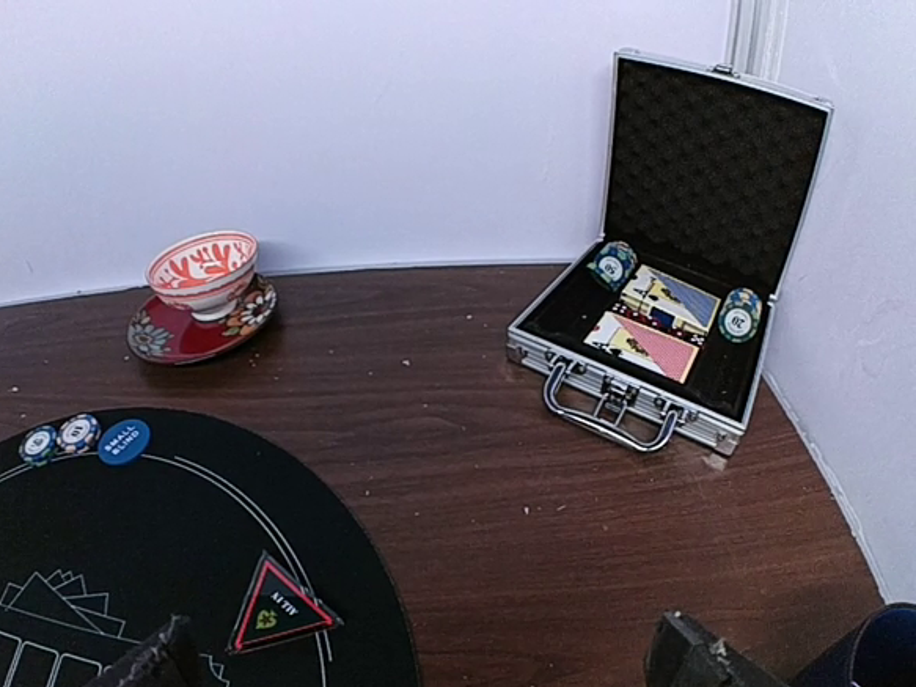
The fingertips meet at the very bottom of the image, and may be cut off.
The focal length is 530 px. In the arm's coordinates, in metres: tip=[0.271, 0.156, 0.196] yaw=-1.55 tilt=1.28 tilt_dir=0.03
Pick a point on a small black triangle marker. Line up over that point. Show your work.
Small black triangle marker: pixel (278, 612)
Where the gripper would land: below the picture
Gap right in the picture ~ -0.094 m
Gap up in the picture ~ 0.090 m
Picture right, in the arm's axes = (cos(yaw), sin(yaw)) = (cos(-1.55), sin(-1.55)) = (0.021, -1.000)
Picture up, in the arm's axes = (-sin(yaw), cos(yaw)) = (1.000, 0.021)
Move = gap right * picture right + gap up * picture up = -0.094 * (0.021, -1.000) + 0.090 * (1.000, 0.021) = (0.088, 0.096) m
Goal = tip + move = (0.271, 0.156) + (0.088, 0.096) = (0.359, 0.252) m
Distance to move = sqrt(0.088**2 + 0.096**2) = 0.130 m
Lined up to begin with (within 0.02 m)? 0.130 >= 0.02, so no
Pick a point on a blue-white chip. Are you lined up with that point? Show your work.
Blue-white chip: pixel (124, 440)
Where the gripper would land: below the picture
Gap right in the picture ~ -0.250 m
Gap up in the picture ~ 0.224 m
Picture right, in the arm's axes = (cos(yaw), sin(yaw)) = (cos(-1.55), sin(-1.55)) = (0.021, -1.000)
Picture up, in the arm's axes = (-sin(yaw), cos(yaw)) = (1.000, 0.021)
Move = gap right * picture right + gap up * picture up = -0.250 * (0.021, -1.000) + 0.224 * (1.000, 0.021) = (0.219, 0.255) m
Goal = tip + move = (0.271, 0.156) + (0.219, 0.255) = (0.490, 0.411) m
Distance to move = sqrt(0.219**2 + 0.255**2) = 0.336 m
Lined up (within 0.02 m)? 0.336 >= 0.02, so no
